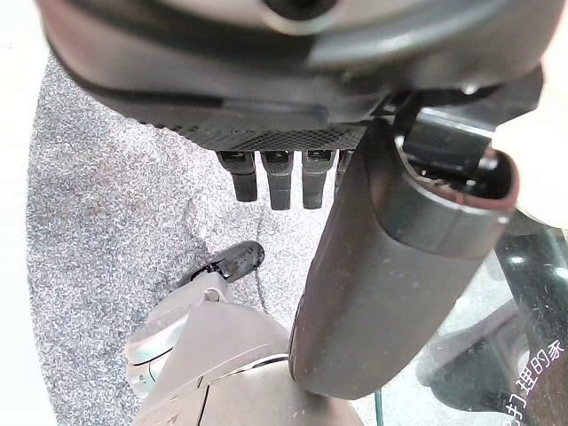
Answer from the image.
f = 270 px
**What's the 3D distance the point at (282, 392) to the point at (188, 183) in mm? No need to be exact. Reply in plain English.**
Looks like 559 mm.

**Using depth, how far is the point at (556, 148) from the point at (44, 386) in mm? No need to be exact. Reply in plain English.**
Approximately 941 mm.

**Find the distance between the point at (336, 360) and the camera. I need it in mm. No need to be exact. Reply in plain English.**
Estimated at 79 mm.

